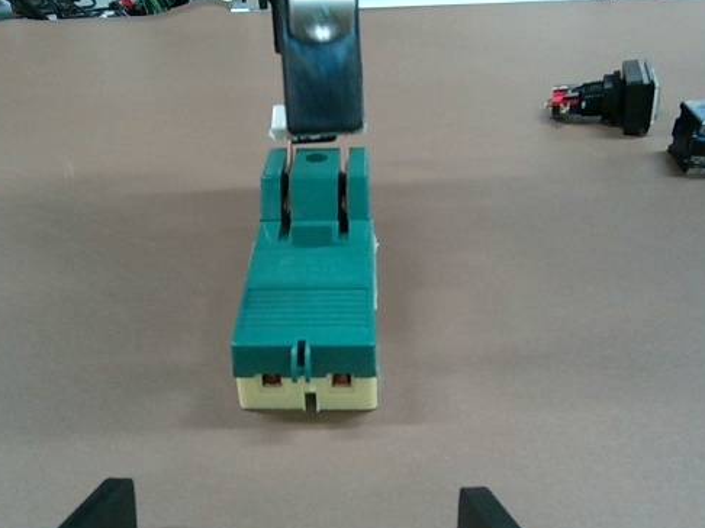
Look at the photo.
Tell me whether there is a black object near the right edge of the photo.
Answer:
Yes, there is.
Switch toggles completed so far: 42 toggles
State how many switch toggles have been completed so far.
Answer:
So far, 42 toggles have been completed.
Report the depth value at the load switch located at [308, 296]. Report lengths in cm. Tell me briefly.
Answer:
The camera is 18.0 centimetres from the load switch located at [308, 296].
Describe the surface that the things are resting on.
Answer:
They are resting on a plain, flat brownish-beige surface.
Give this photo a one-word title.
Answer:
Switch
